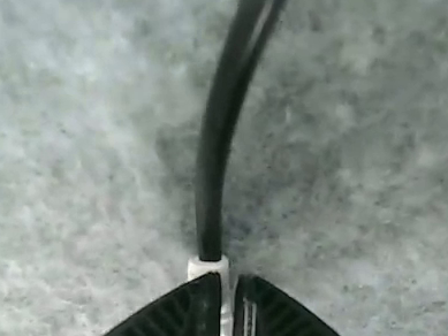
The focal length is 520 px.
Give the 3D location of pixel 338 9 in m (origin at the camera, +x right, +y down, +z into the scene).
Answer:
(0.021, -0.028, 0.095)

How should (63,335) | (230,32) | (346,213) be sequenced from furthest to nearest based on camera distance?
(63,335) > (346,213) > (230,32)

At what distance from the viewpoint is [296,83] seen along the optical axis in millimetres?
101

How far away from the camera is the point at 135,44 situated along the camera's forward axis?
0.328 feet

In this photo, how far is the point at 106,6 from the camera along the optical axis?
0.097m

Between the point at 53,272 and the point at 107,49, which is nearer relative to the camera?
the point at 107,49

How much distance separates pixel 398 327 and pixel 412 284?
0.045ft

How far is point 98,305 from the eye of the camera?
129 mm

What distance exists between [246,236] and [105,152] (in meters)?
0.036

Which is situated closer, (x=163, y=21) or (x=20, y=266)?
(x=163, y=21)

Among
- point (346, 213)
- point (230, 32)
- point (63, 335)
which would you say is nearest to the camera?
point (230, 32)

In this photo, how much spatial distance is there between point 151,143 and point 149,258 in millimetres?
29

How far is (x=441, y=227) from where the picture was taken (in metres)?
0.113

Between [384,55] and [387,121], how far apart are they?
1.3 cm

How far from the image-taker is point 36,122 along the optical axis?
10.8 centimetres

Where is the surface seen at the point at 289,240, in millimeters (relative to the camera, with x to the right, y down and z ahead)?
(15, 17, 117)

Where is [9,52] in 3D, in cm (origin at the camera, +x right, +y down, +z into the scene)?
(-4.0, -2.2, 10.2)

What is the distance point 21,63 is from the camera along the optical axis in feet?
0.338

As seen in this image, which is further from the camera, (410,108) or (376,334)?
(376,334)

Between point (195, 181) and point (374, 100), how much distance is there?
0.040 meters

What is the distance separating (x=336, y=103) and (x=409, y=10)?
0.81 inches

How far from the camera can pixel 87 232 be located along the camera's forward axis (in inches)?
4.71

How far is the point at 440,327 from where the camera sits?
0.411 ft
